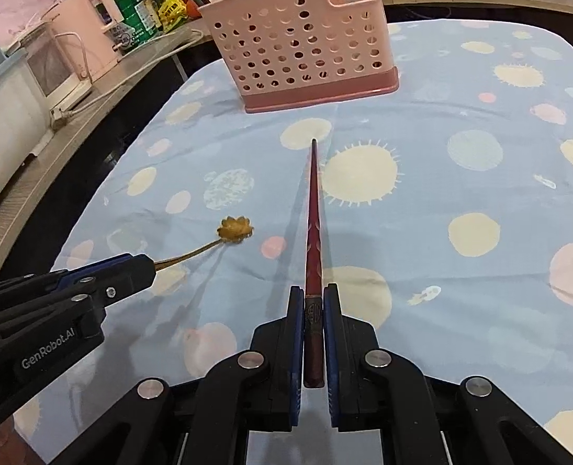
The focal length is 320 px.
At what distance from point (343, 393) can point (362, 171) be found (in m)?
0.207

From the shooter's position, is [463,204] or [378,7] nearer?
[463,204]

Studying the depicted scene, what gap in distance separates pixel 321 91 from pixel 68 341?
327mm

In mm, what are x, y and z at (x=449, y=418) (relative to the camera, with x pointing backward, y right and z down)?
(-60, 37, 44)

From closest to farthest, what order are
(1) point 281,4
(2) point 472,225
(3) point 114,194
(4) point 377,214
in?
(2) point 472,225 → (4) point 377,214 → (1) point 281,4 → (3) point 114,194

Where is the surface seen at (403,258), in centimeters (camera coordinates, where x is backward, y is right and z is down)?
(-19.4, 7.3, 1.7)

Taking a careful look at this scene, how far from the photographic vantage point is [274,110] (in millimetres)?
357

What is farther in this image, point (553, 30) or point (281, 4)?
point (553, 30)

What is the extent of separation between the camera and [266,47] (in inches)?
11.65

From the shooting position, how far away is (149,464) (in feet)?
0.158

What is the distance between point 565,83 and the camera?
0.765 feet

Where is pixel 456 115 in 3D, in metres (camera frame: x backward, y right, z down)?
(-0.251, 0.153, -0.106)

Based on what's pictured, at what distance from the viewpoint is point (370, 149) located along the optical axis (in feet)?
0.854

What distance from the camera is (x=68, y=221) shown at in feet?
2.187

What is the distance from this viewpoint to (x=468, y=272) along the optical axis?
0.563 ft

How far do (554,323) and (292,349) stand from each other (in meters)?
0.156

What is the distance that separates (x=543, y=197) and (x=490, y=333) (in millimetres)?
110

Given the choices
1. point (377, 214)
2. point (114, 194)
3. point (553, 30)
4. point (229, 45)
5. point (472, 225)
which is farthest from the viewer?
point (553, 30)

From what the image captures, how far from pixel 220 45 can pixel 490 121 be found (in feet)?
0.941

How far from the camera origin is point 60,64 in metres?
0.605

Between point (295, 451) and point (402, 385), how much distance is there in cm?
11.9

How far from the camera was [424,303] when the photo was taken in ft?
0.567
